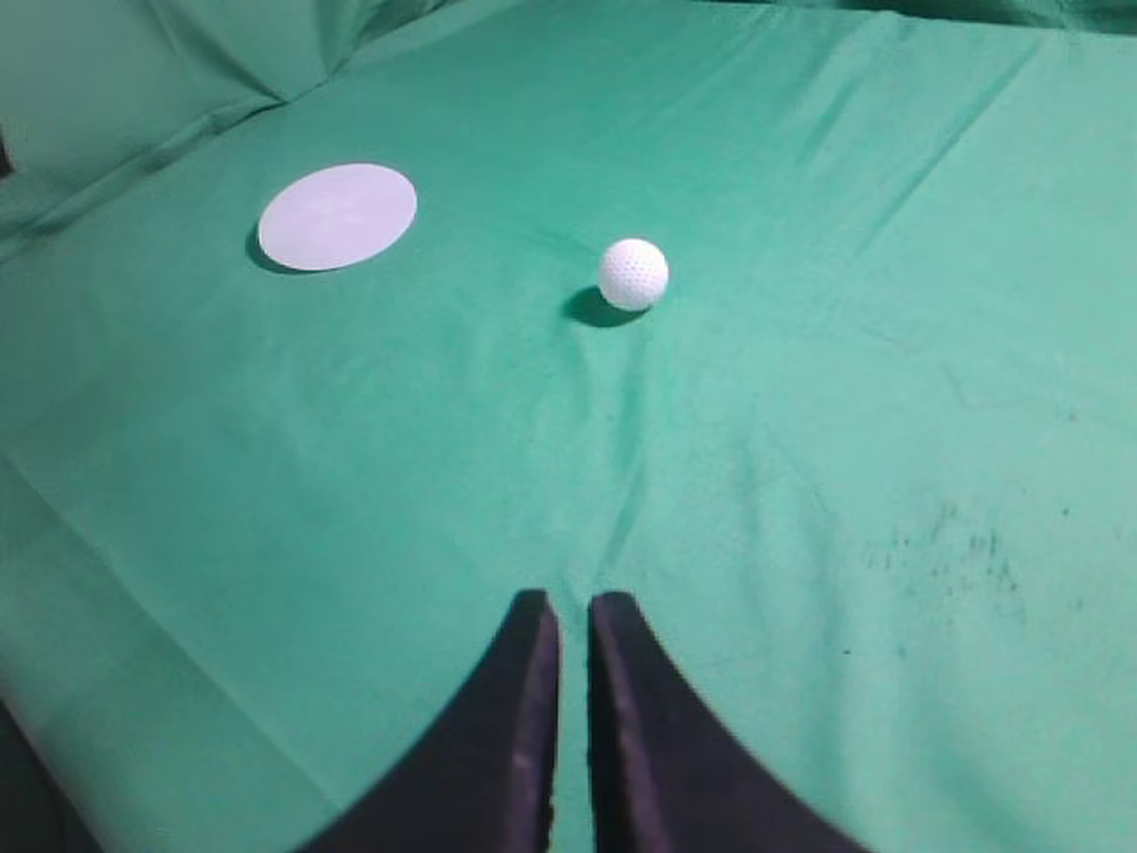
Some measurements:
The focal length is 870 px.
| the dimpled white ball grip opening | 0.039 m. |
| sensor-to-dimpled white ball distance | 0.478 m. |
